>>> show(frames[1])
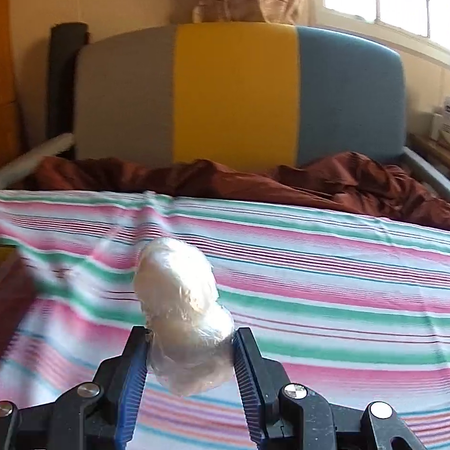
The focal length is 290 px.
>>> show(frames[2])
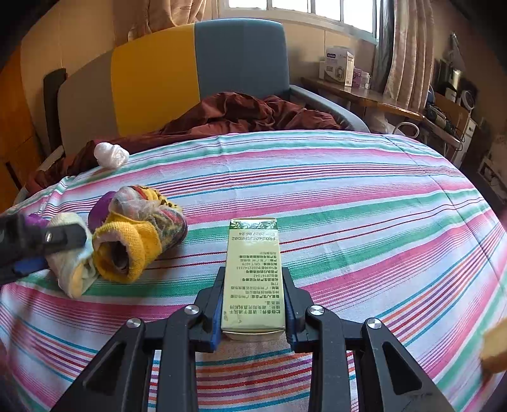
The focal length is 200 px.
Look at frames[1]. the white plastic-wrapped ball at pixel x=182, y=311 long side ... 69mm
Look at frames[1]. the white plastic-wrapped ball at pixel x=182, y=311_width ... 32mm
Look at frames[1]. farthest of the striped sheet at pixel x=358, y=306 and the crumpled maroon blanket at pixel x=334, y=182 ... the crumpled maroon blanket
